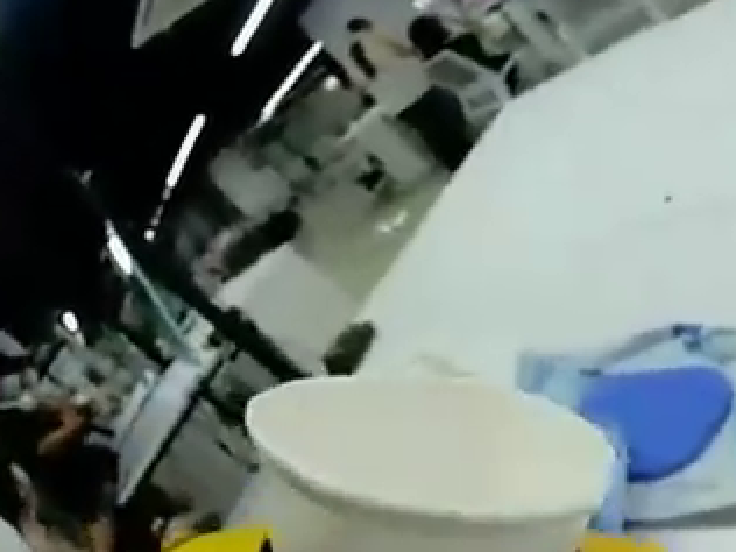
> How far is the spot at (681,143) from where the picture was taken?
Approx. 17.4 in
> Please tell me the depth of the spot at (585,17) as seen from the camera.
Approx. 75.1 in
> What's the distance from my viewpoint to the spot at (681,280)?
Approx. 12.7 in
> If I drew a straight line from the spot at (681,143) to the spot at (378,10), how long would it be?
Approx. 173.6 in
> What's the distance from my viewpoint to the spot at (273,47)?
Approx. 176.1 in
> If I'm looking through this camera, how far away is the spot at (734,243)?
Approx. 11.7 in
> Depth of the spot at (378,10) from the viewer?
Approx. 163.9 in
